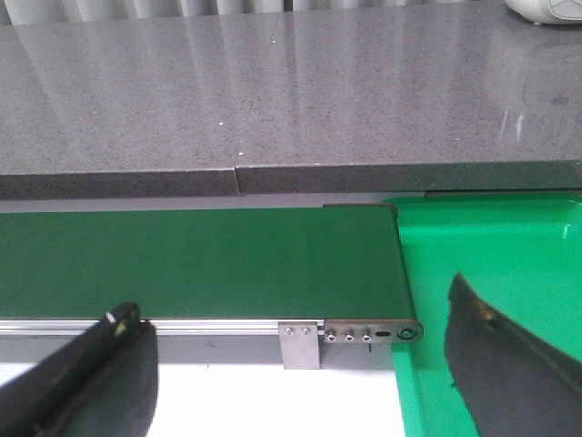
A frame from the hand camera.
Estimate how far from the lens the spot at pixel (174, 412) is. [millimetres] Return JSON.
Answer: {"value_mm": 399}
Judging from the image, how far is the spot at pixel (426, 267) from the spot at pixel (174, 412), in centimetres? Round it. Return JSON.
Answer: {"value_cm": 30}
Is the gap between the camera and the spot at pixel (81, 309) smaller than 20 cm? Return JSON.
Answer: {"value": false}
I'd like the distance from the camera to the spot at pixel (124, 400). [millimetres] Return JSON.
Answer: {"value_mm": 98}
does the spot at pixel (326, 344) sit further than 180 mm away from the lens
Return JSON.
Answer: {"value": true}
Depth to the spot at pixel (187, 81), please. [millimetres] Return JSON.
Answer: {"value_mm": 733}
